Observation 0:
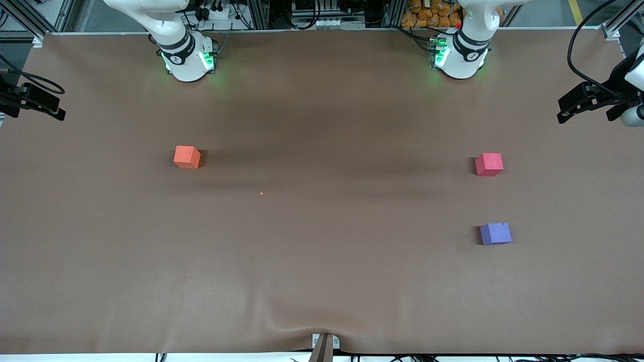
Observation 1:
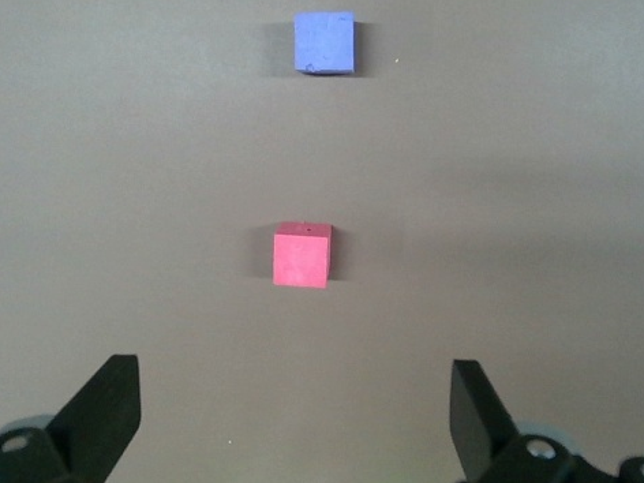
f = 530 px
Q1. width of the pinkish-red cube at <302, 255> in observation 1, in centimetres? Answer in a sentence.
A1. The span of the pinkish-red cube at <302, 255> in observation 1 from edge to edge is 6.4 cm.

